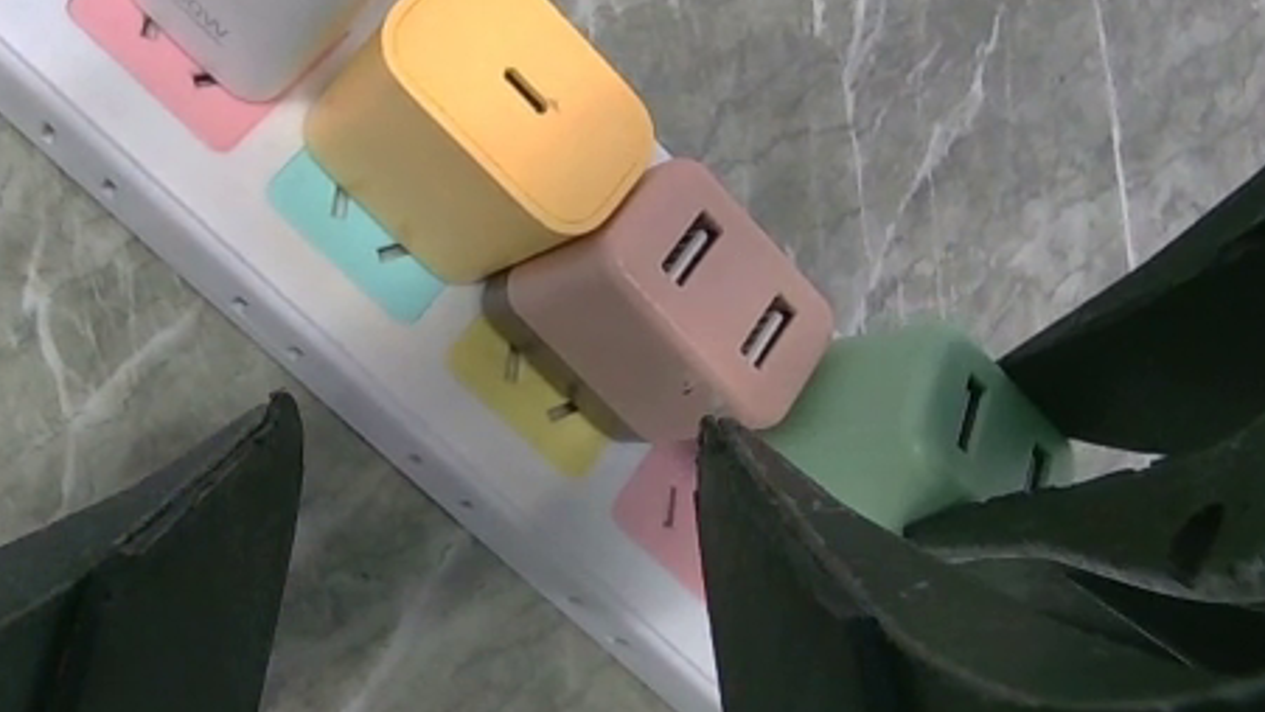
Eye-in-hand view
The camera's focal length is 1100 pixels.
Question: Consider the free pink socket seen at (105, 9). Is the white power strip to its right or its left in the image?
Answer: Right.

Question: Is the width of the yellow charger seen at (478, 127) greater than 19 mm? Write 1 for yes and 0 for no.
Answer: 1

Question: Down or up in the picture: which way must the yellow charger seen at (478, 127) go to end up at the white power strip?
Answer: Down.

